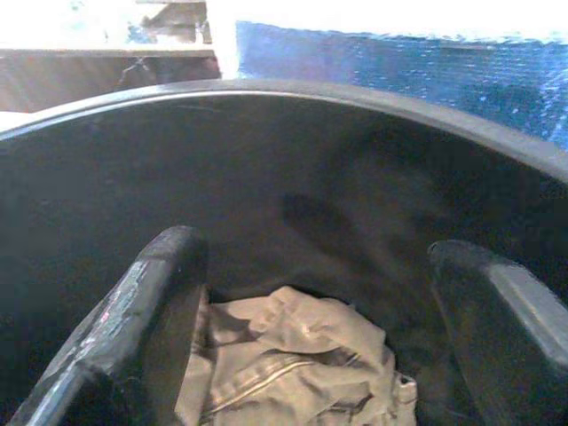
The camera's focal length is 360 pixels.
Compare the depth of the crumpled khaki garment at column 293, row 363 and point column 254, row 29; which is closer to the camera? The crumpled khaki garment at column 293, row 363
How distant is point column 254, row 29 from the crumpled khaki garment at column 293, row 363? 22.9 cm
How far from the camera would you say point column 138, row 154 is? 17.1 cm
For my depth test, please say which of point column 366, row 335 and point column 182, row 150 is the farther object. Point column 366, row 335
